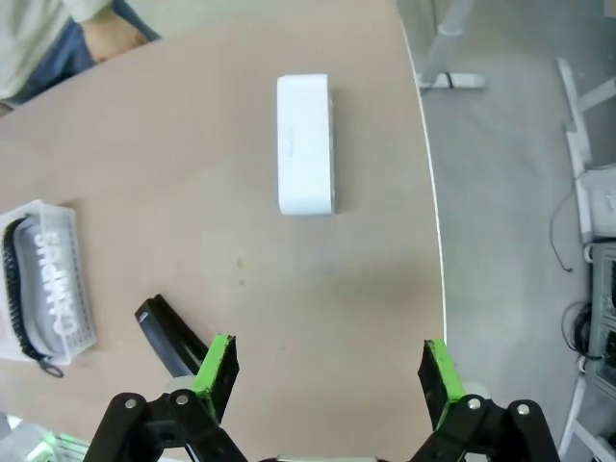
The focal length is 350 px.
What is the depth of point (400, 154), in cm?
36.0
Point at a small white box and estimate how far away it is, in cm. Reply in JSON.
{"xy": [305, 144], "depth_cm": 30.2}
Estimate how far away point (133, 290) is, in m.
0.408
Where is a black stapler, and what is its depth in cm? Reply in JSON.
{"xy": [168, 337], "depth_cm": 36.0}
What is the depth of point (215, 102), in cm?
38.5
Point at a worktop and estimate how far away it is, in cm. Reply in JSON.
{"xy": [366, 270], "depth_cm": 37.0}
